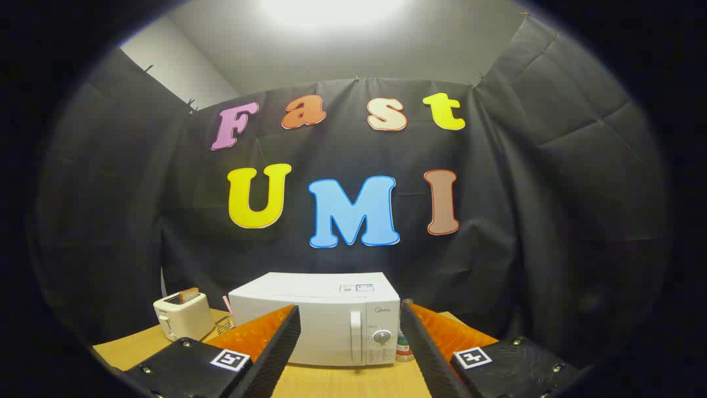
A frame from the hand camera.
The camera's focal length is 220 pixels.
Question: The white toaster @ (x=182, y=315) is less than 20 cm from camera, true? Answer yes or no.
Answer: no

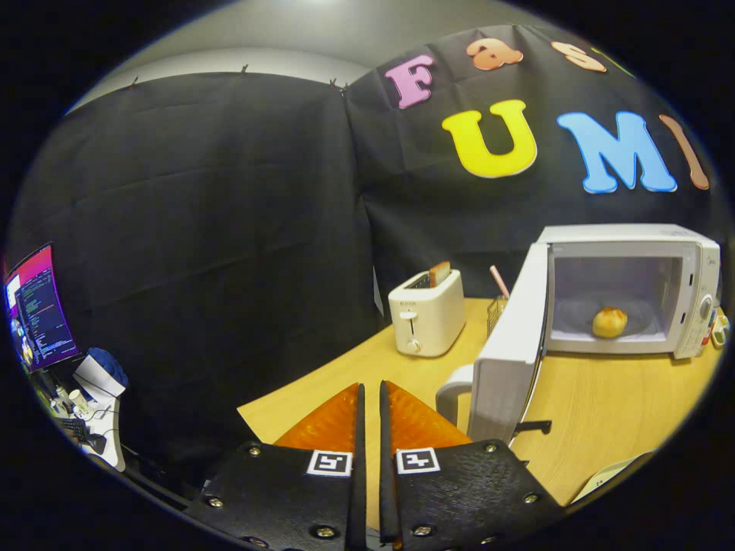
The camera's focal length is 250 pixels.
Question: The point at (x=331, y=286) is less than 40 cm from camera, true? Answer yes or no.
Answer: no

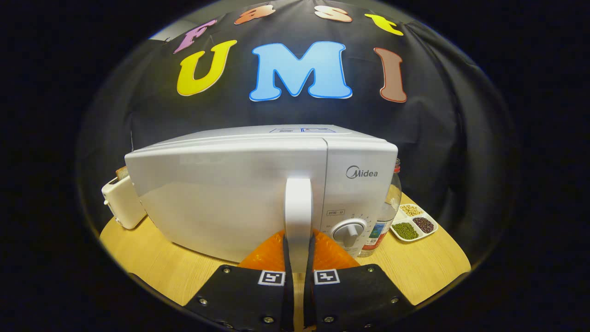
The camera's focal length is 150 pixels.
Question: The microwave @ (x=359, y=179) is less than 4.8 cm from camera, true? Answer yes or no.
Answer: no

